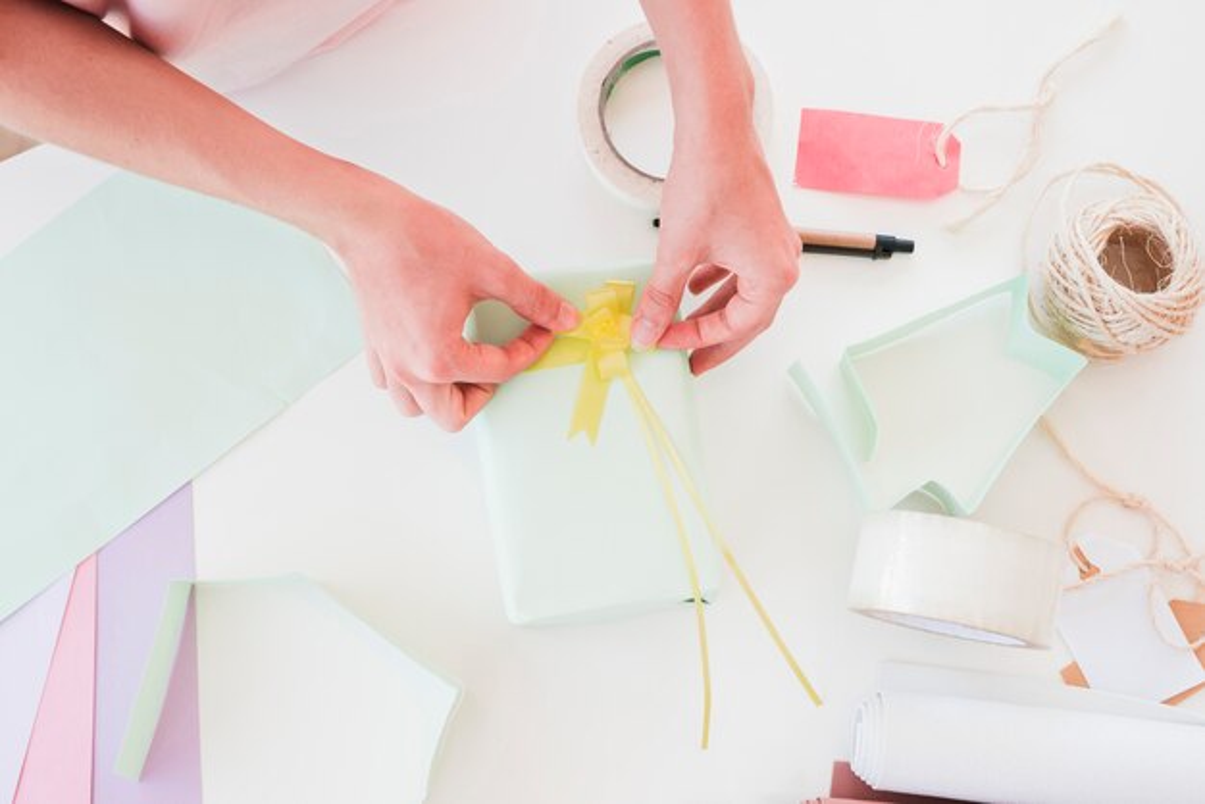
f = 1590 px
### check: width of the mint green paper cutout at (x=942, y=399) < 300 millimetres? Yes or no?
Yes.

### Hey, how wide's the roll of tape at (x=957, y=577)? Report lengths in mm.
About 57 millimetres.

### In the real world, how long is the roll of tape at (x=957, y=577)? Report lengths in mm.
About 102 millimetres.

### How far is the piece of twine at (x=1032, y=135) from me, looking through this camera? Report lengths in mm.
About 900 millimetres.

